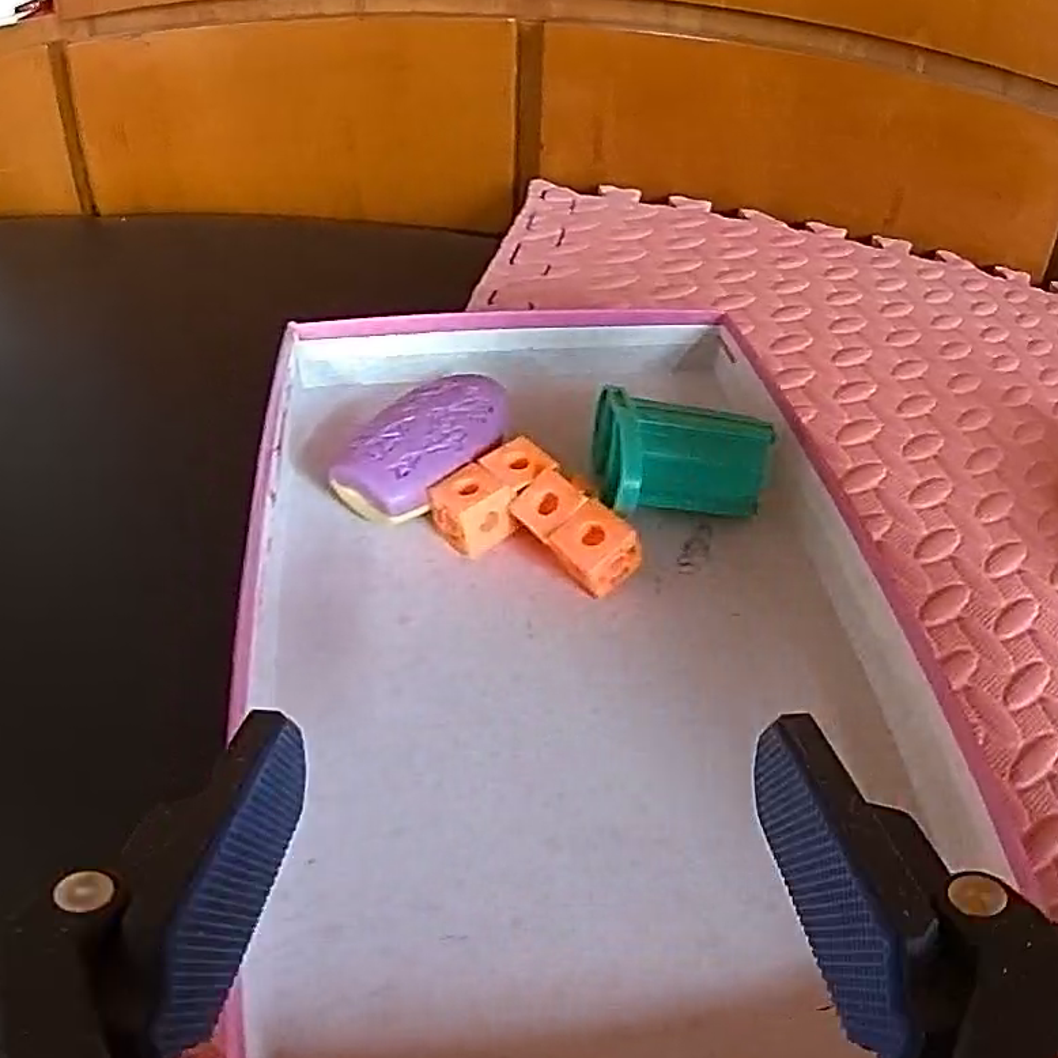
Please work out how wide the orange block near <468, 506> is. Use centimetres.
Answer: Roughly 2.7 centimetres
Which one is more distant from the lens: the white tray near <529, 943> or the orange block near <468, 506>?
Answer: The orange block
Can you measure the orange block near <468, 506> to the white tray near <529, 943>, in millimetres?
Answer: Roughly 132 millimetres
